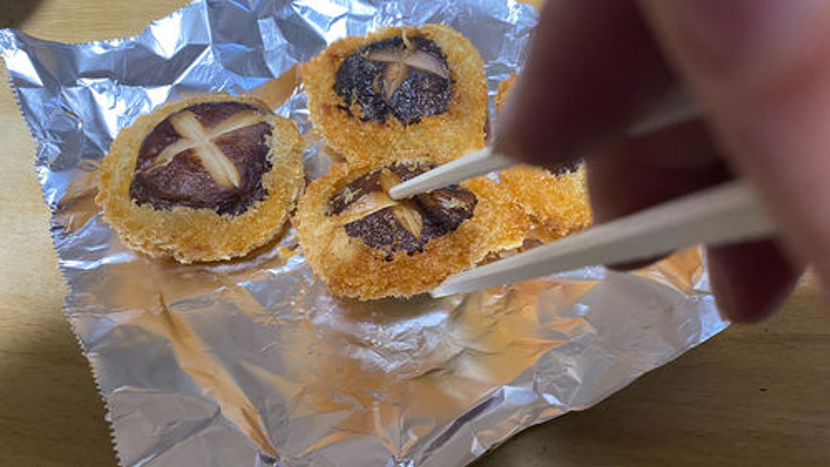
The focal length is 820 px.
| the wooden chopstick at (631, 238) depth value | 21.0 cm |
